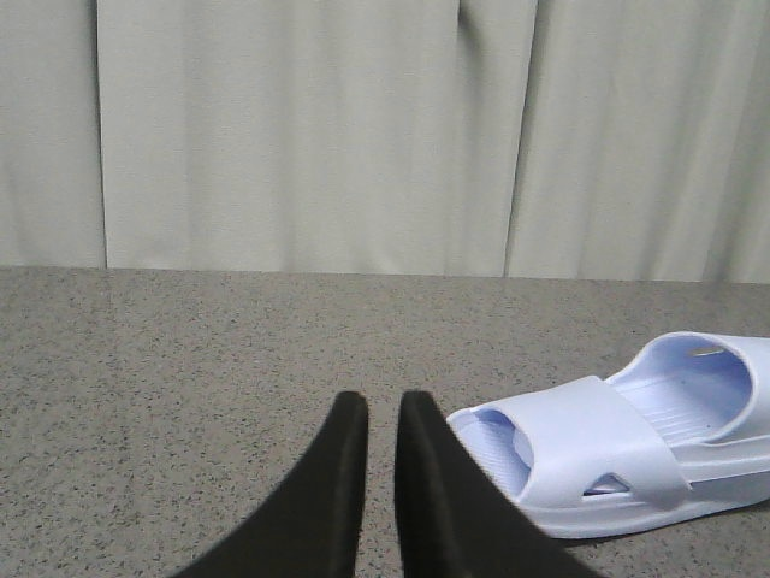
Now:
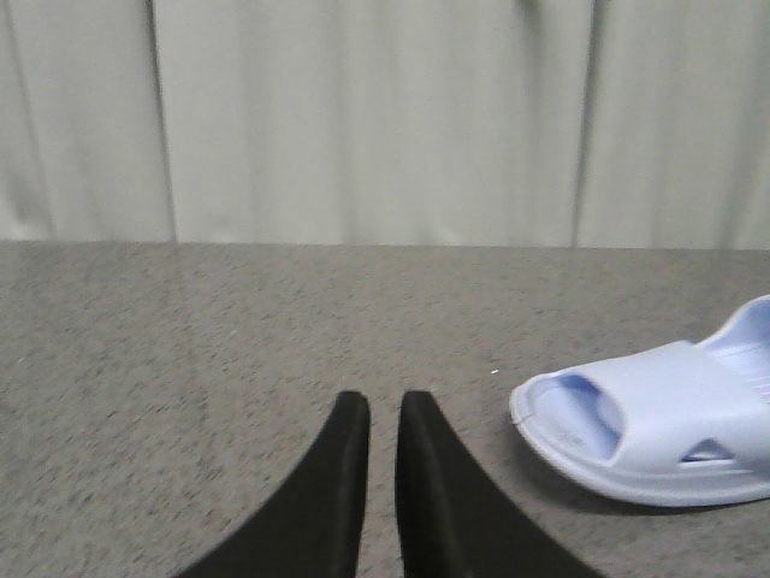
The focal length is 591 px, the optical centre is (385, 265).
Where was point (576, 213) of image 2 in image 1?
[507, 244]
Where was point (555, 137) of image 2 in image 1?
[486, 172]
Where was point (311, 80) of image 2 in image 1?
[247, 110]
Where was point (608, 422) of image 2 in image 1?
[521, 456]
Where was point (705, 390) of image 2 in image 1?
[608, 427]
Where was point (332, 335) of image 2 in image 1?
[262, 368]
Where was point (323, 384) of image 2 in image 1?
[249, 420]
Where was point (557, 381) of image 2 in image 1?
[478, 415]
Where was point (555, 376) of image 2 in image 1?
[476, 410]
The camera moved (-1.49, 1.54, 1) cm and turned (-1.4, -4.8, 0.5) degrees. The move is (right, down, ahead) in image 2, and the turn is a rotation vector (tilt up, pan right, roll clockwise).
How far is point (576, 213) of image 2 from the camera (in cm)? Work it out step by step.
In image 1: (507, 244)
Lens distortion: small
Without the rotation = (507, 244) rotated by (1.4, 4.8, -0.5) degrees = (560, 228)
Shift in x = 560 - 576 = -16 px
Pixels from centre = 560 - 385 = 175 px
Depth = (focal length * move right - pixels from centre * move ahead) / shift = (591 * (-1.49) - 175 * 1) / (-16) = (-880.59 - 175) / (-16) = -1055.59 / (-16) = 66.0 cm
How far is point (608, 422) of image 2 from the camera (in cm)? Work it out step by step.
In image 1: (521, 456)
Lens distortion: small
Without the rotation = (521, 456) rotated by (1.4, 4.8, -0.5) degrees = (575, 443)
Shift in x = 575 - 608 = -33 px
Pixels from centre = 575 - 385 = 190 px
Depth = (focal length * move right - pixels from centre * move ahead) / shift = (591 * (-1.49) - 190 * 1) / (-33) = (-880.59 - 190) / (-33) = -1070.59 / (-33) = 32.4 cm
